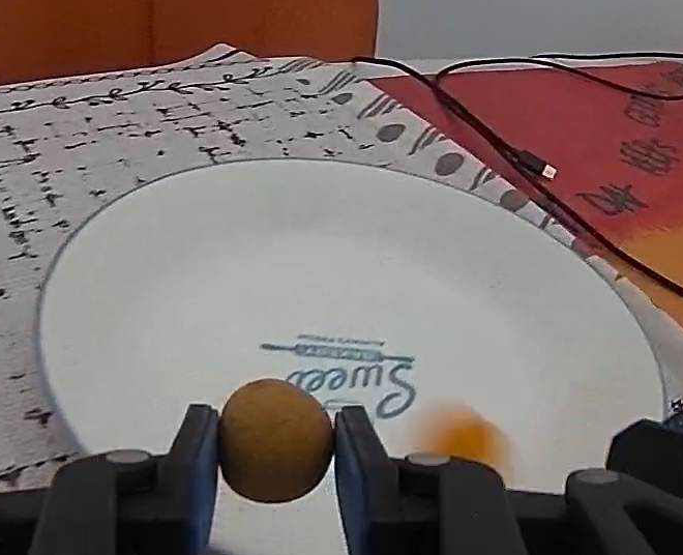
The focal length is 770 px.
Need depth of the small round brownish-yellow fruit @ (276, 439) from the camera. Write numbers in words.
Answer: One hundred thirty-five millimetres.
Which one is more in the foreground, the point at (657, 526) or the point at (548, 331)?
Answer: The point at (657, 526).
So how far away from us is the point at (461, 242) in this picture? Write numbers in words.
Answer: Three hundred seventeen millimetres.
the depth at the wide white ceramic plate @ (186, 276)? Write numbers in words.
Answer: Two hundred eighty-one millimetres.
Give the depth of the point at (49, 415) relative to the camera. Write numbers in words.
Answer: Two hundred thirty-five millimetres.
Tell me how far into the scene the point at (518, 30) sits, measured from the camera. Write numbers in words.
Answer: One thousand ten millimetres.
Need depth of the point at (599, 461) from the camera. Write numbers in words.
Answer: Two hundred twenty-eight millimetres.
